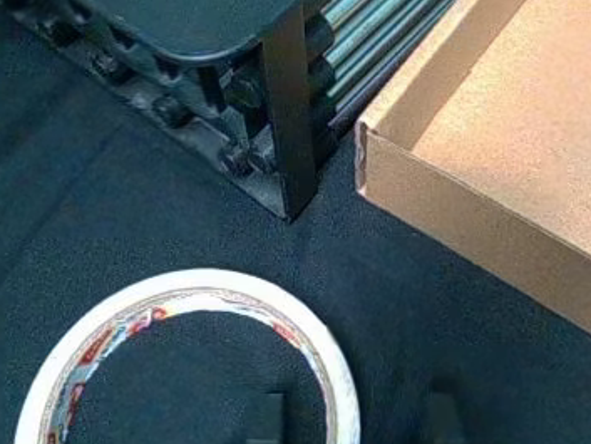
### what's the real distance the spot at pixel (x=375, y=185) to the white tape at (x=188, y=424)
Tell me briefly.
9.1 centimeters or so.

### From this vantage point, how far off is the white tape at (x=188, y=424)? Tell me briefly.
Somewhere near 18.8 centimeters.

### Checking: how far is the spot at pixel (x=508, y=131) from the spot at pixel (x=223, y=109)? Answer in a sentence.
That's roughly 9.8 centimeters.

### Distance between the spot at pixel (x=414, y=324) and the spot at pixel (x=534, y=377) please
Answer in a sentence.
That's roughly 3.7 centimeters.

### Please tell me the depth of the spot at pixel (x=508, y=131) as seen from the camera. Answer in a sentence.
It's 22.7 centimeters away.

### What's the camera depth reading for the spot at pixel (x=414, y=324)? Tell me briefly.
19.6 centimeters, roughly.

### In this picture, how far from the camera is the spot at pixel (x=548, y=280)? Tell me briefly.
Somewhere near 18.3 centimeters.

